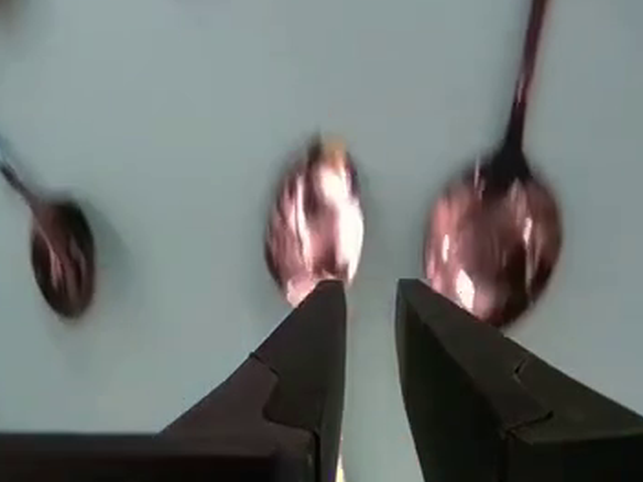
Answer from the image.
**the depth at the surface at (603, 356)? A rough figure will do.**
7 inches

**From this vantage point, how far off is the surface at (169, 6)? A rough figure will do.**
8 inches

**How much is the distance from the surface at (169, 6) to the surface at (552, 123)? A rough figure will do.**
6 inches

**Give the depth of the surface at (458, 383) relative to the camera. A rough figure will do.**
3 inches

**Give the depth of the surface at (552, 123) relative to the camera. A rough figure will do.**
7 inches

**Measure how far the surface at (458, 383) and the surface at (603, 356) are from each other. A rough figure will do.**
5 inches

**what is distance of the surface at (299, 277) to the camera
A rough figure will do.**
8 inches

